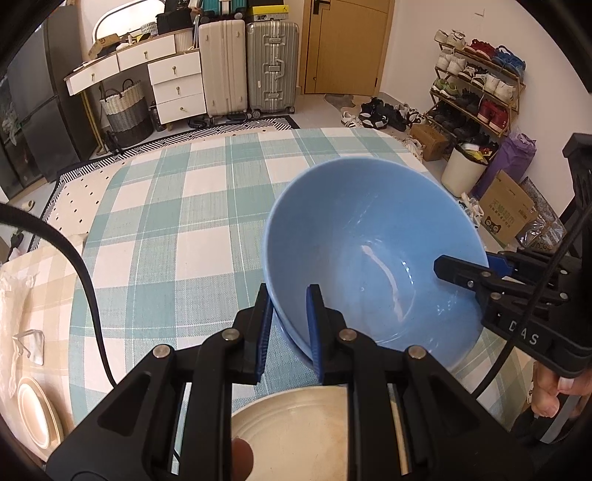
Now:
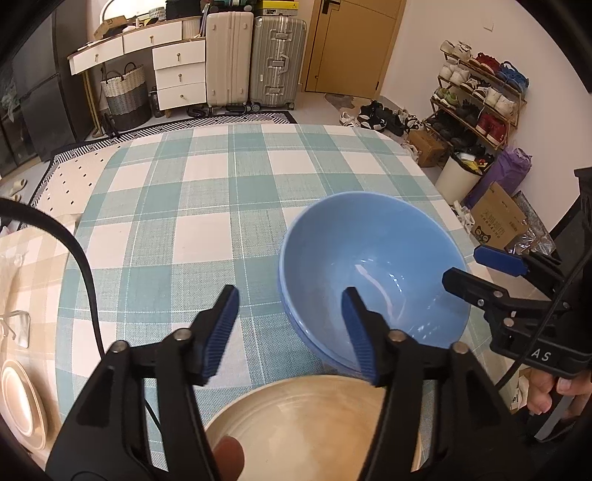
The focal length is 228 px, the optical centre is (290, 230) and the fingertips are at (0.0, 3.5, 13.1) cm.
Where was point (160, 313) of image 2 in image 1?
[166, 328]
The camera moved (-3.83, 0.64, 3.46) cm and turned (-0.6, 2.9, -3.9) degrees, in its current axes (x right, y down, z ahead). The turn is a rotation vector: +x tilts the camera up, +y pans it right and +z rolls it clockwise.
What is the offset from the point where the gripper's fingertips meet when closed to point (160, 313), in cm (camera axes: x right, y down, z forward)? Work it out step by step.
Match in image 1: (166, 328)
Lens distortion: too large to triangulate
Depth by eye: about 24.9 cm
Right of the camera: about -17.0 cm
Down from the camera: about 10.9 cm
Offset = (right, down, depth) - fingertips = (-17.0, 10.9, 24.9) - (0.0, 3.5, 13.1) = (-17.0, 7.4, 11.8) cm
Between the fingers? no
